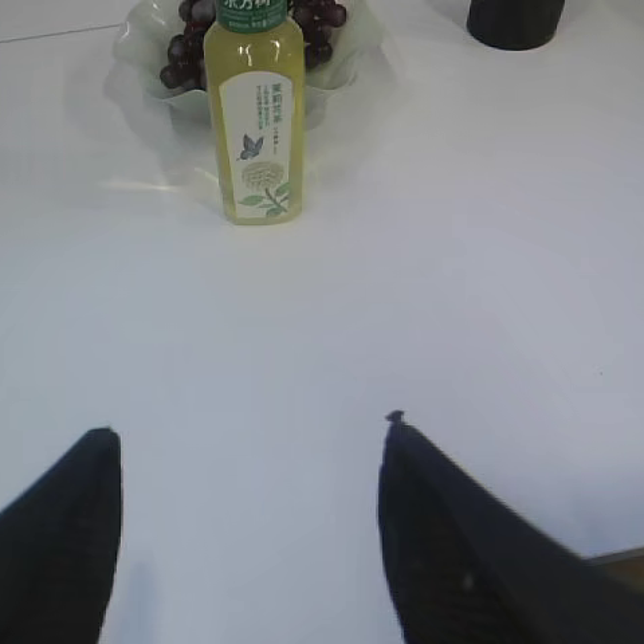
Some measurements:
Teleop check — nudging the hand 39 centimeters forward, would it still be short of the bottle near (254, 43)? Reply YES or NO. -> NO
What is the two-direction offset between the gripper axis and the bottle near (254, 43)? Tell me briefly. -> Translate 0.5 centimeters right and 7.4 centimeters up.
